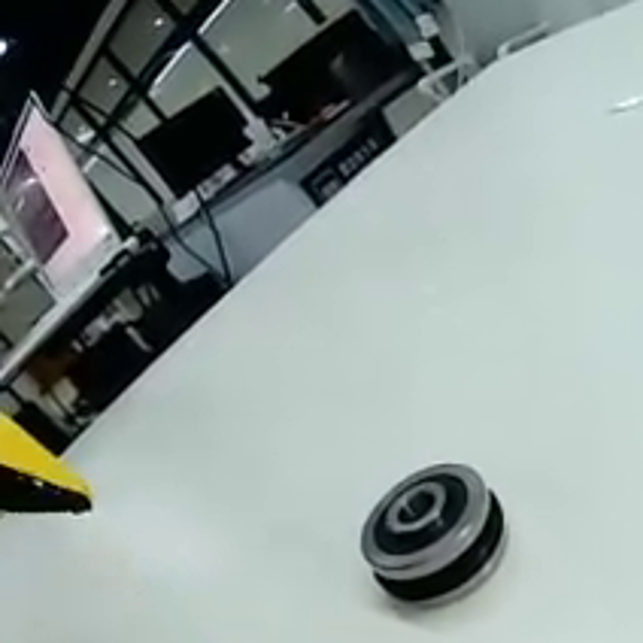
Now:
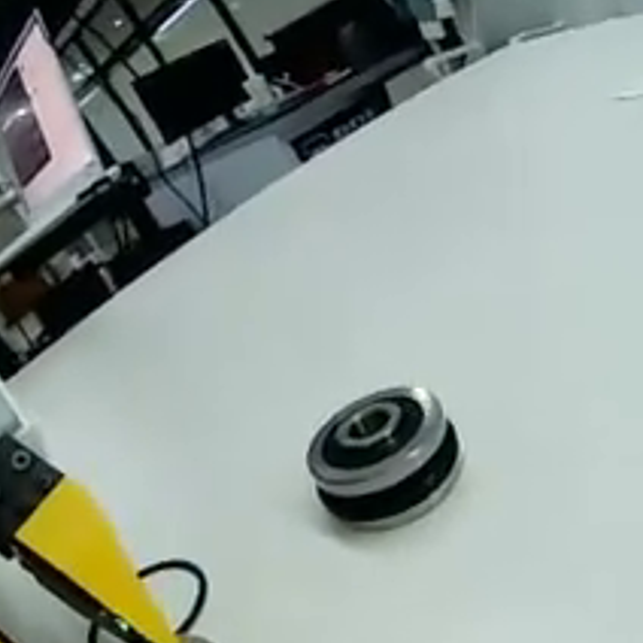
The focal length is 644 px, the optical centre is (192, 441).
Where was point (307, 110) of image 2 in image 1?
[311, 148]
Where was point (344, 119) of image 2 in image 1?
[349, 152]
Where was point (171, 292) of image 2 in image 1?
[206, 357]
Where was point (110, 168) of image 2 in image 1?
[127, 239]
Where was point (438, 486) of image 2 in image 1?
[489, 558]
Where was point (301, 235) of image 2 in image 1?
[325, 291]
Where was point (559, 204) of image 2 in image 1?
[573, 237]
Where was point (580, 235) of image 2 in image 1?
[597, 269]
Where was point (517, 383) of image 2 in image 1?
[553, 440]
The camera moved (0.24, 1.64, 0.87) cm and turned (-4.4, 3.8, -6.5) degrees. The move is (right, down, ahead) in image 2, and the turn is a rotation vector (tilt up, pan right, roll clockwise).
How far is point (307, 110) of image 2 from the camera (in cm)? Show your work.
In image 1: (311, 148)
Lens distortion: too large to triangulate
Depth by eye: about 187.9 cm
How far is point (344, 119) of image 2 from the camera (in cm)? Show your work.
In image 1: (349, 152)
Lens distortion: too large to triangulate
Depth by eye: about 198.5 cm
